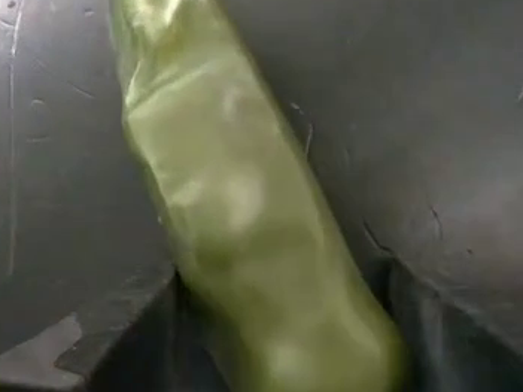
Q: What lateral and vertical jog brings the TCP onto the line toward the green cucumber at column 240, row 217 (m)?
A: left 0.011 / up 0.019
